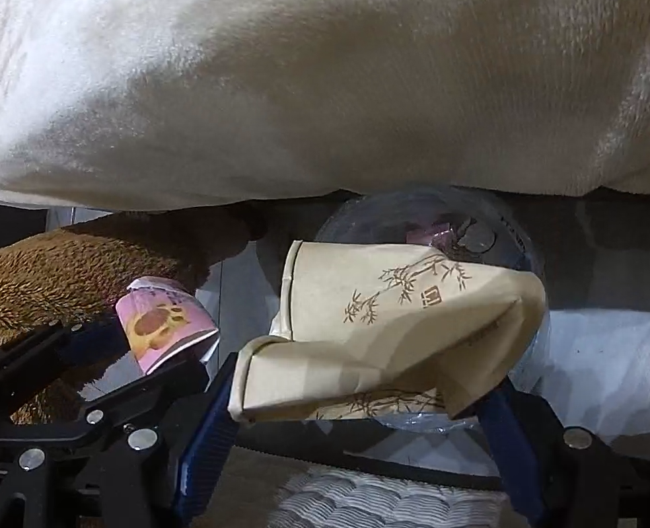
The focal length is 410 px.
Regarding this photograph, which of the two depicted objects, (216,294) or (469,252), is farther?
(216,294)

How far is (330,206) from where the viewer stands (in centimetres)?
59.2

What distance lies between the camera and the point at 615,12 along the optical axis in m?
0.061

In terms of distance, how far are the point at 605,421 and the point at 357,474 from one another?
0.313 meters

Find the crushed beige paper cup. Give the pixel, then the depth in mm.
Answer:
[396, 330], 102 mm

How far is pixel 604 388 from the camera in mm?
389

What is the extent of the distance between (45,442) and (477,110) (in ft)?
0.595

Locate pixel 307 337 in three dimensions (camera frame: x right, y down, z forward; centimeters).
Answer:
(-0.5, 2.1, 11.8)

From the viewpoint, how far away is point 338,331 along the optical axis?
0.374 feet

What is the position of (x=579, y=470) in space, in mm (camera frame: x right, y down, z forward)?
(49, 41, 60)

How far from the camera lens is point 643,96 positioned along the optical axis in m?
0.082

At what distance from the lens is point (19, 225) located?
1.051 meters

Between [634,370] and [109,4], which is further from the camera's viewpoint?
[634,370]

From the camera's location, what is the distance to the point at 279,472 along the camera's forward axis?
0.425 meters

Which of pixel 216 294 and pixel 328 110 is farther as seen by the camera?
pixel 216 294

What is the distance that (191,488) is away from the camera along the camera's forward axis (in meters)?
0.071

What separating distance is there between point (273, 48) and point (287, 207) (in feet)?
1.742

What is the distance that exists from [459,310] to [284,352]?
47mm
